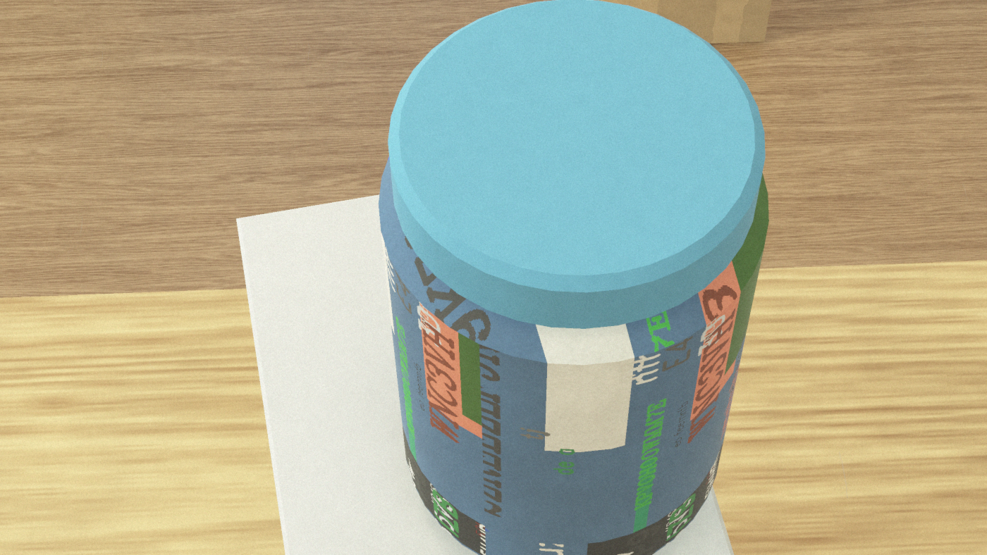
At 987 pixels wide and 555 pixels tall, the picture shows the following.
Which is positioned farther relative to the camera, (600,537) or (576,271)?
(600,537)

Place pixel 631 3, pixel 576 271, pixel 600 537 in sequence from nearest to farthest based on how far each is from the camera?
1. pixel 576 271
2. pixel 600 537
3. pixel 631 3

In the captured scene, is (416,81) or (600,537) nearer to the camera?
(416,81)

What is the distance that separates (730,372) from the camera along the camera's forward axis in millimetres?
325

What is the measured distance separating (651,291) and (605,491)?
64mm

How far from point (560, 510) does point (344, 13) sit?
5.148 ft

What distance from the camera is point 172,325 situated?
0.754 meters

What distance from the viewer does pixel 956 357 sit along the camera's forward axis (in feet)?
2.428

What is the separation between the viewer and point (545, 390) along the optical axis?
0.977 ft

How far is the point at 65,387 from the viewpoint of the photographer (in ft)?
2.414

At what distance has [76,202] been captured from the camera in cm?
171.3

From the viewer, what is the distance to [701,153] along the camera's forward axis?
29.0cm

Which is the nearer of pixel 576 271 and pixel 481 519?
pixel 576 271

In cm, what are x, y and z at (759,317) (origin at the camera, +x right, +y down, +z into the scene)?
(11.8, 1.8, 75.3)

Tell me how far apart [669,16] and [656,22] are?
1.503 m

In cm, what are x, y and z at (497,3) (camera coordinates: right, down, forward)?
(0.4, -30.2, 186.3)

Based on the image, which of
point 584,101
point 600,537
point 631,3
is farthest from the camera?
point 631,3

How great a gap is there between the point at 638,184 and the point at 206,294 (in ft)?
1.644

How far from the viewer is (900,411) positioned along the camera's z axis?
72.5 cm

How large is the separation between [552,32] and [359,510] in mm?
127

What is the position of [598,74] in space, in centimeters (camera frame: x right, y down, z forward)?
(1.9, -3.6, 30.1)

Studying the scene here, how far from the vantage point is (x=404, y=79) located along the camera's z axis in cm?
180.2

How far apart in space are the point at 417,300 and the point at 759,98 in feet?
5.004
